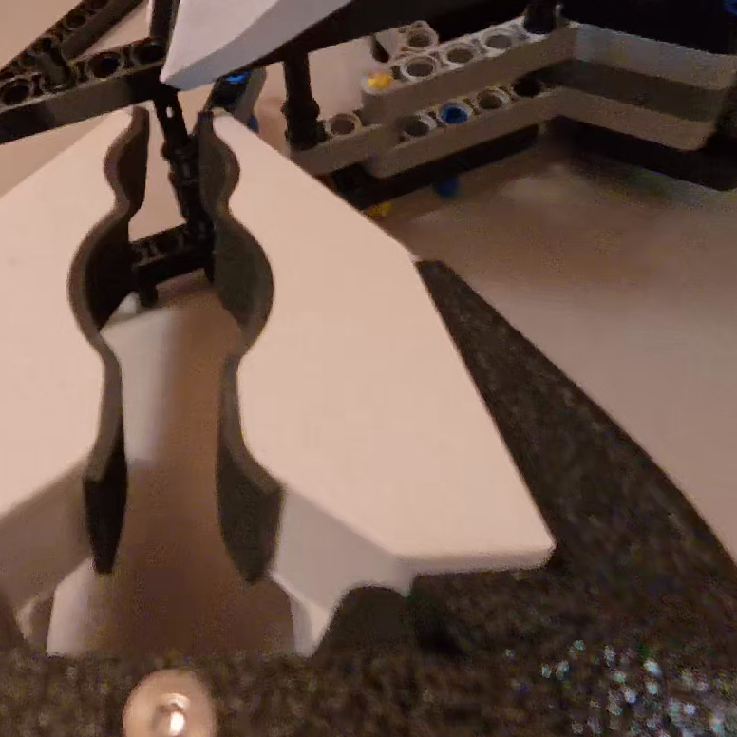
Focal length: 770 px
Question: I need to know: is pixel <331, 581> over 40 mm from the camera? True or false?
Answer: true

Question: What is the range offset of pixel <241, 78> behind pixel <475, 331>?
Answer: 40 mm farther.

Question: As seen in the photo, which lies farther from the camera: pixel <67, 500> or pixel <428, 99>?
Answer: Pixel <428, 99> is more distant.

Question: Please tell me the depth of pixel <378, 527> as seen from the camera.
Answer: Looks like 73 mm.

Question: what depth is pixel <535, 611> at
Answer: 71 mm, roughly.

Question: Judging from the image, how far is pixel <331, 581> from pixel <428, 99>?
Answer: Best guess: 99 mm.

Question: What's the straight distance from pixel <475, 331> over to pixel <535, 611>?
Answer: Around 32 mm.

